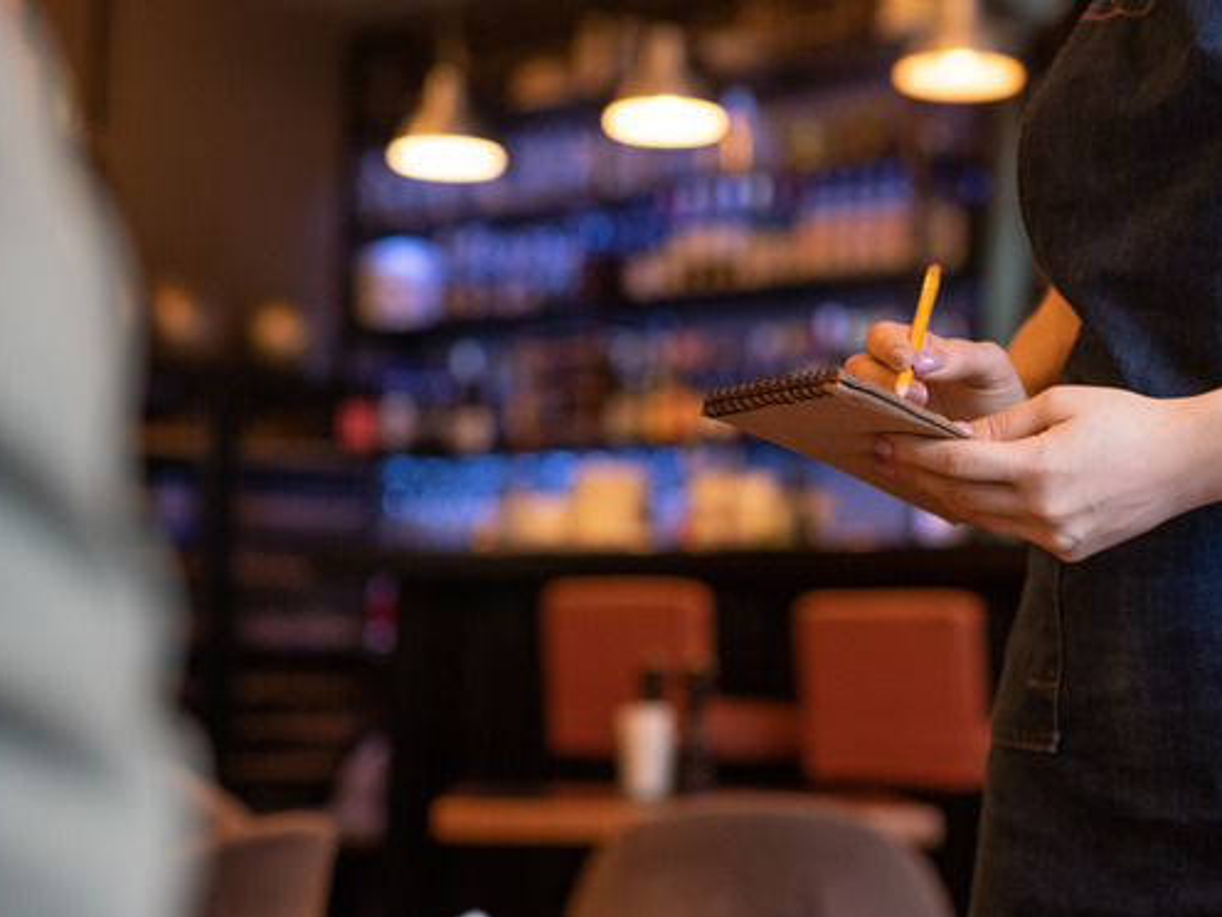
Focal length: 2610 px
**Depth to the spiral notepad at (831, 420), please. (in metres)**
~1.697 m

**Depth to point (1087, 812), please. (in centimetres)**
~173.7 cm

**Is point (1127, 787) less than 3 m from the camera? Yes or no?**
yes

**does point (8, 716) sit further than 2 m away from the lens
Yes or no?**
no

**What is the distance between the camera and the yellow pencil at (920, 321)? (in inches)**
~71.8 in

